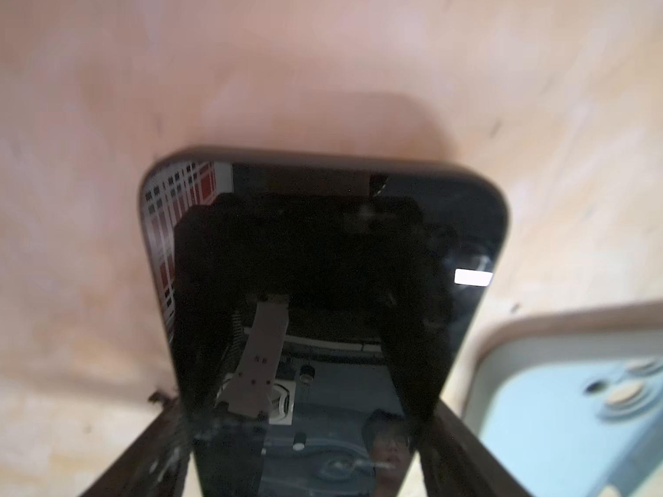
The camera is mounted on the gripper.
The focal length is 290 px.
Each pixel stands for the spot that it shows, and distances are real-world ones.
Operator: Now find how far the spot at pixel x=597, y=73 is from the spot at pixel x=461, y=410. Reply in plain English.
Robot: My estimate is 10.1 centimeters.
Operator: I'd like the distance from the camera to the spot at pixel x=461, y=410. Reply in plain English.
Robot: I'd estimate 11.3 centimeters.
Operator: From where the camera is, is the spot at pixel x=521, y=414 the more distant one compared to the spot at pixel x=540, y=122? (Y/N)
Robot: Y.
Operator: camera to the spot at pixel x=481, y=326 distance pls
Reply in plain English.
Robot: I'd estimate 9.6 centimeters.
Operator: The spot at pixel x=481, y=326 to the spot at pixel x=521, y=414, how far? Reply in plain English.
Robot: Best guess: 4.7 centimeters.
Operator: What's the camera depth reading for the spot at pixel x=58, y=487? Reply in plain English.
Robot: About 10.6 centimeters.
